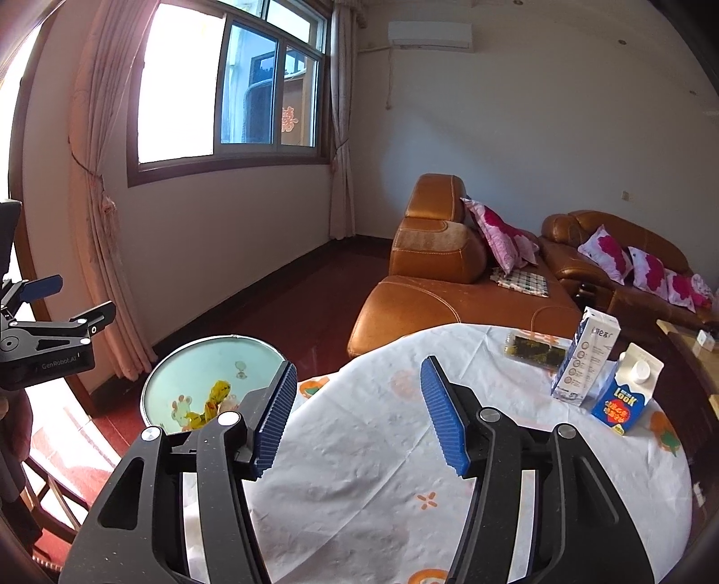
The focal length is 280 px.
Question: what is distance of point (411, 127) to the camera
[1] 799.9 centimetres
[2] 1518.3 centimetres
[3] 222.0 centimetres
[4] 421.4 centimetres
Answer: [3] 222.0 centimetres

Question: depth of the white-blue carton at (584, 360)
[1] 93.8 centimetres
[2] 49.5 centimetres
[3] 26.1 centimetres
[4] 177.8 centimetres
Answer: [3] 26.1 centimetres

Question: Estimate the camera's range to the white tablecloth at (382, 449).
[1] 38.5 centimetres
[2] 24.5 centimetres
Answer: [2] 24.5 centimetres

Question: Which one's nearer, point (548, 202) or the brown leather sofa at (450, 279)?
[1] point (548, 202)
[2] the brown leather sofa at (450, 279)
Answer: [2] the brown leather sofa at (450, 279)

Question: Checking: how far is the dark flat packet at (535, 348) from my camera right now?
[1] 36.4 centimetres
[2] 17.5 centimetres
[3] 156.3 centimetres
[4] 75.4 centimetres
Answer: [1] 36.4 centimetres

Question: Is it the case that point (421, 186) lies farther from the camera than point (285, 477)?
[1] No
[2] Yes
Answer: [2] Yes

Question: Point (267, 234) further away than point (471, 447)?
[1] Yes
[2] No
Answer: [1] Yes

